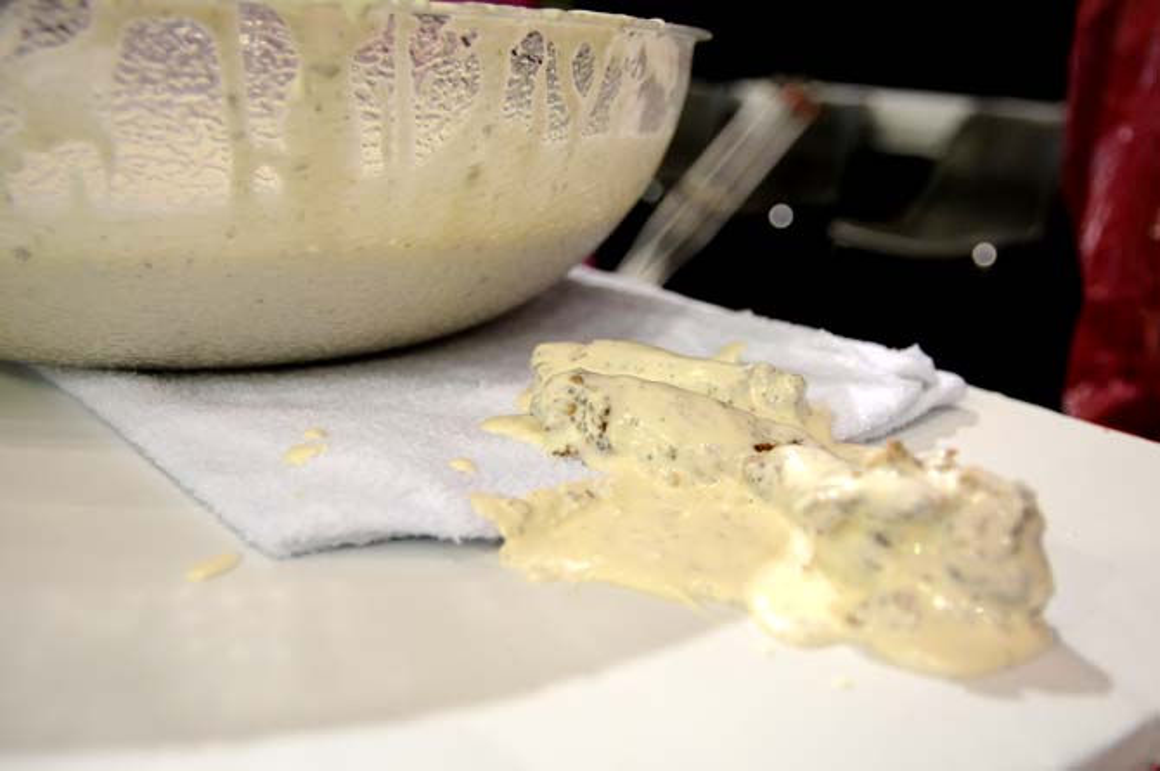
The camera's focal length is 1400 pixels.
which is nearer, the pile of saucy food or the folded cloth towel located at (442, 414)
The nearer one is the pile of saucy food.
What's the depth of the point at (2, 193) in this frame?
477 millimeters or so.
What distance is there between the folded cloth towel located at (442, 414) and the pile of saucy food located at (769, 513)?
Looks like 139 millimeters.
